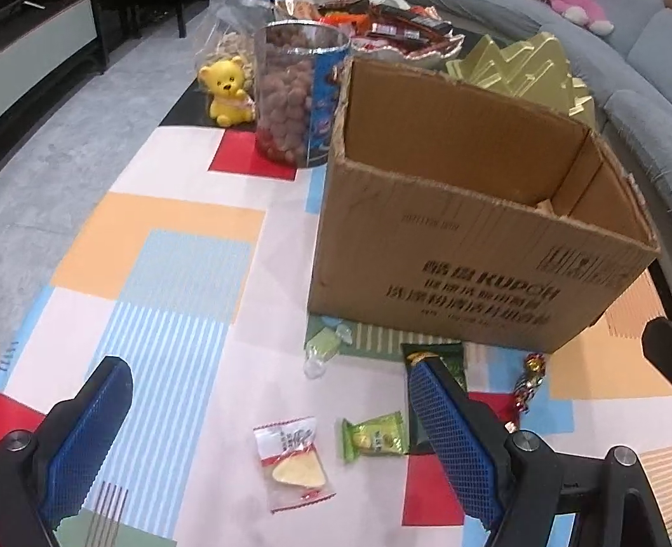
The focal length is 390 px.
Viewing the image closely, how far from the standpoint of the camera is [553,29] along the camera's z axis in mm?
1351

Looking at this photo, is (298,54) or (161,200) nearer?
(298,54)

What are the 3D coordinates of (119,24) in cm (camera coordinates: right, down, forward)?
(-110.1, -133.6, 153.1)

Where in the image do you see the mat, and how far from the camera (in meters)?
(173, 280), 0.310 meters

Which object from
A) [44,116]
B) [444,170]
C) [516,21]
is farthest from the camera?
[516,21]

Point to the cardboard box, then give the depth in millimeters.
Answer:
[465, 230], 210 millimeters

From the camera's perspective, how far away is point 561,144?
30.3 centimetres

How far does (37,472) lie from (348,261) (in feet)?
0.693

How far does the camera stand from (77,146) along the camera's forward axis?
102.3 cm

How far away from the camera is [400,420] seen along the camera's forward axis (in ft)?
0.853

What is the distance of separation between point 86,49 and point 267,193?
147.1 centimetres

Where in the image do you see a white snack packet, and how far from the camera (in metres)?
(293, 461), 0.231 metres

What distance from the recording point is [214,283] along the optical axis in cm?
31.5

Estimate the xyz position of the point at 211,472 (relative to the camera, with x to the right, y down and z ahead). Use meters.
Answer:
(-0.077, 0.133, 0.225)

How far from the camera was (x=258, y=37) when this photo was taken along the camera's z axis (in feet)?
1.112

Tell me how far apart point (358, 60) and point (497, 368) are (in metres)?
0.273

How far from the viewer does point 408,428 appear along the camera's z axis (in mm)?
263

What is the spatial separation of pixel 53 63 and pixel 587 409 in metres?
1.676

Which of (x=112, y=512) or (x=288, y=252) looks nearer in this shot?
(x=112, y=512)

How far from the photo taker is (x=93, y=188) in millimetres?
918
